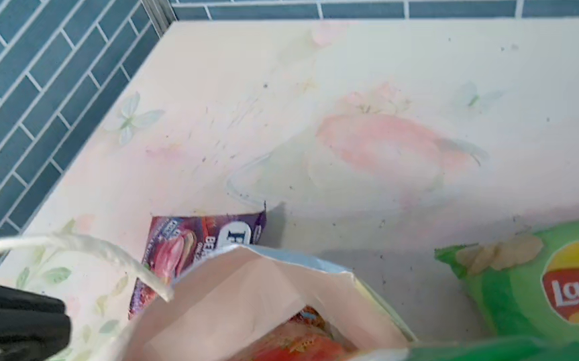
How far apart are the spot at pixel (75, 195) and the spot at pixel (86, 88) in real space, point to point?
=> Around 20.0 cm.
How far apart are the spot at pixel (29, 51) and the spot at pixel (150, 246) in real space, point to point?
=> Around 37.0 cm.
How far apart are the spot at pixel (537, 134) and the spot at pixel (186, 96) in real space, point to point?
=> Around 45.5 cm.
please estimate depth for the spot at pixel (29, 51)
=> Around 66.5 cm.
Please report the distance between the lens and the spot at pixel (75, 195).
=> Around 67.6 cm.
Depth estimate for the spot at pixel (537, 134), please.
=> Around 54.6 cm.
The spot at pixel (150, 246) vs the spot at pixel (186, 96): is the first one farther from the camera?
=> Nope.
So how far away from us is the spot at pixel (386, 79) in this picture?
=> Around 64.7 cm.
